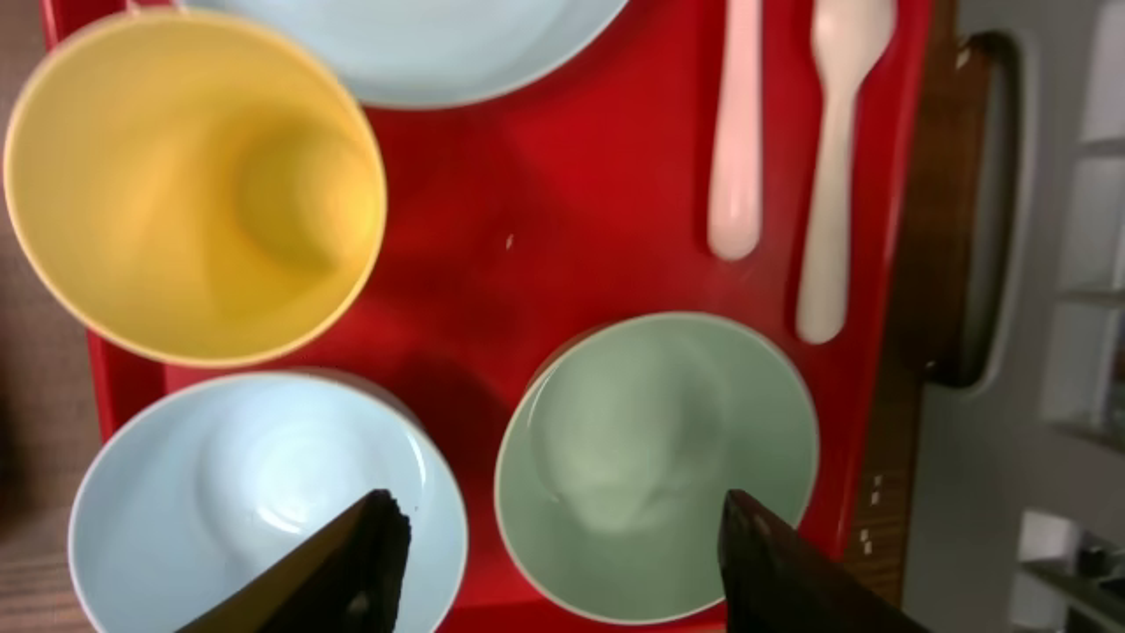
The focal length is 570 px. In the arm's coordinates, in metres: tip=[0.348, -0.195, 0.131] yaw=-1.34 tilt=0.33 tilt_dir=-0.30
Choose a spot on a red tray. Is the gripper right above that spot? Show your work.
Red tray: pixel (545, 245)
Going straight down, the gripper lands at: (501, 344)
Error right in the image ≈ 0.016 m
Error up in the image ≈ 0.039 m
Image right, in the arm's axes = (cos(yaw), sin(yaw)) = (cos(-1.34), sin(-1.34)) = (0.229, -0.973)
Image up, in the arm's axes = (-sin(yaw), cos(yaw)) = (0.973, 0.229)
Move = error right × image right + error up × image up = 0.016 × (0.229, -0.973) + 0.039 × (0.973, 0.229) = (0.042, -0.007) m
New position = tip + move = (0.348, -0.195) + (0.042, -0.007) = (0.390, -0.202) m
Length of the move = √(0.042² + (-0.007)²) = 0.043 m
Lined up (within 0.02 m)? 0.043 ≥ 0.02, so no
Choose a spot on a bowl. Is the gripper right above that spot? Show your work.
Bowl: pixel (665, 415)
Going straight down, the gripper lands at: (501, 344)
Error right in the image ≈ 0.069 m
Error up in the image ≈ -0.033 m
Image right, in the arm's axes = (cos(yaw), sin(yaw)) = (cos(-1.34), sin(-1.34)) = (0.229, -0.973)
Image up, in the arm's axes = (-sin(yaw), cos(yaw)) = (0.973, 0.229)
Move = error right × image right + error up × image up = 0.069 × (0.229, -0.973) + (-0.033) × (0.973, 0.229) = (-0.016, -0.075) m
New position = tip + move = (0.348, -0.195) + (-0.016, -0.075) = (0.332, -0.270) m
Length of the move = √((-0.016)² + (-0.075)²) = 0.077 m
Lined up (within 0.02 m)? 0.077 ≥ 0.02, so no
